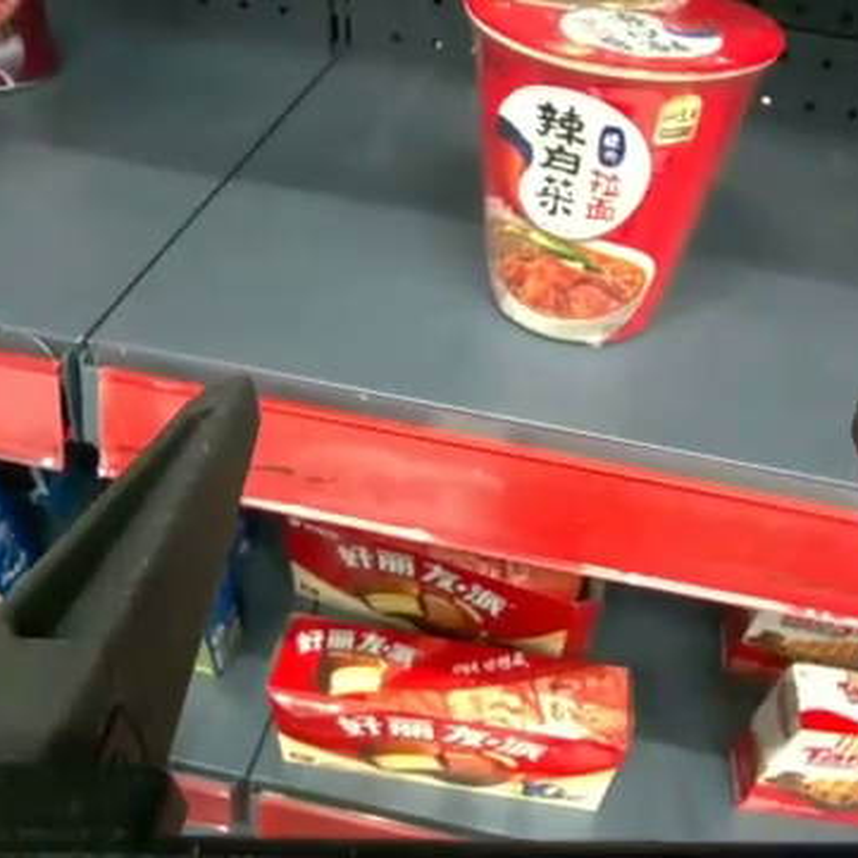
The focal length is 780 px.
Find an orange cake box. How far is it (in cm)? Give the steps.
Position in the image: (487, 718)
Edge pixels: (269, 683), (629, 742)
Size in pixels = sqrt((629 - 269)^2 + (742 - 683)^2) = 365 px
True size: about 25.3 cm
Depth = focal length * true size / size in pixels = 780 * 25.3 / 365 = 54.1 cm
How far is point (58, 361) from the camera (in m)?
0.273
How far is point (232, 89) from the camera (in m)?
0.411
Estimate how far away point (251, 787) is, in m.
0.604
